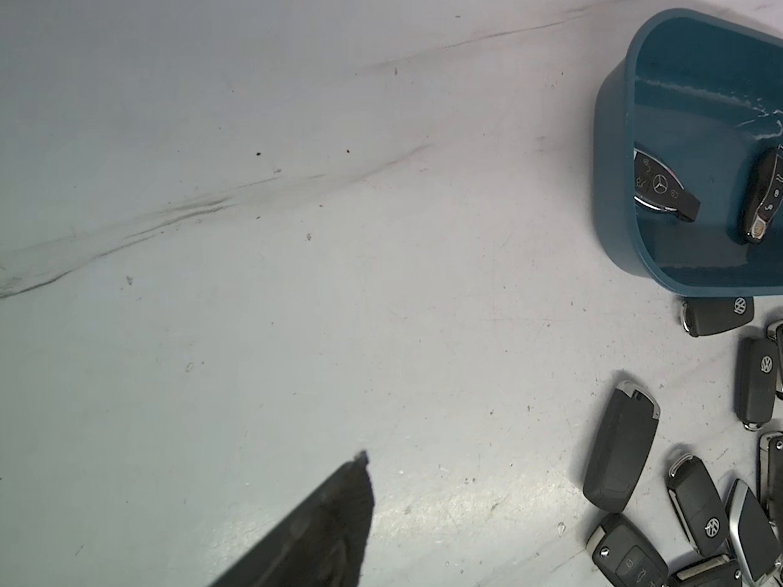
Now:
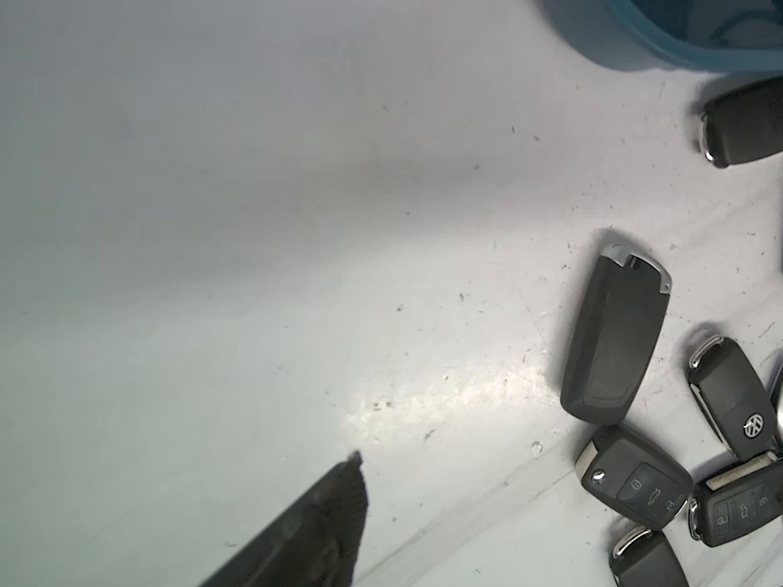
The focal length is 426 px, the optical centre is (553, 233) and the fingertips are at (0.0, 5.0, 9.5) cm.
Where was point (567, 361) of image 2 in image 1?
[589, 462]
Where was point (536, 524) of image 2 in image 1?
out of view
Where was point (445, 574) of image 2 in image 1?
out of view
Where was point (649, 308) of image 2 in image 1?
[646, 427]
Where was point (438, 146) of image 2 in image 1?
[528, 311]
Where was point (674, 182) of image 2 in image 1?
[664, 343]
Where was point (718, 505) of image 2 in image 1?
out of view
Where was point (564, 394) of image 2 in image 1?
[585, 486]
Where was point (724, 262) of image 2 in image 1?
[694, 400]
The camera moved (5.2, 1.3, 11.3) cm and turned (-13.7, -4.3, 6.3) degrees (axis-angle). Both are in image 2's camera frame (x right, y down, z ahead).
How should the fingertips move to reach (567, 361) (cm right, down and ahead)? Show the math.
Match in image 1: (589, 462)
Lens distortion: small
Without the rotation = (589, 462) rotated by (13.7, 4.3, -6.3) degrees = (635, 339)
Shift in x = 635 - 567 = 68 px
Pixels from centre = 635 - 553 = 82 px
Depth = (focal length · move right - pixels from centre · move ahead) / shift = (426 · 5.2 - 82 · 11.3) / 68 = (2215.2 - 926.6) / 68 = 1288.6 / 68 = 18.9 cm
Right of the camera ≈ 0.6 cm
Down from the camera ≈ 5.3 cm
From the fingertips = (right, down, depth) - fingertips = (0.6, 5.3, 18.9) - (0.0, 5.0, 9.5) = (0.6, 0.3, 9.4) cm
Between the fingers? no
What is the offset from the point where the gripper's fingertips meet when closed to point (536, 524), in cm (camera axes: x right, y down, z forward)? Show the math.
Match in image 1: out of view, so can't triangulate
Depth by eye ≈ 20.9 cm
Right of the camera ≈ -0.8 cm
Down from the camera ≈ 13.4 cm
From the fingertips = (right, down, depth) - fingertips = (-0.8, 13.4, 20.9) - (0.0, 5.0, 9.5) = (-0.8, 8.4, 11.4) cm
Between the fingers? no
